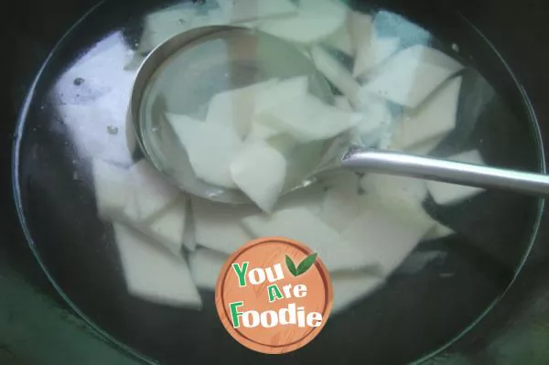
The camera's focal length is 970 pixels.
Question: Is the white yam slice at [308, 236] less than 100 cm away from where the picture was taken?
Answer: yes

Question: Could you work out the distance between point [119, 221] and the white yam slice at [308, 236]?
Answer: 8.4 cm

Question: Please report the distance between the lens and point [43, 70].
Answer: 46.3 cm

Question: How far is point [232, 220] to point [43, 70]?
Answer: 12.2 cm

Question: From this vantage point, how far off is point [119, 221]?
Answer: 42.8 cm

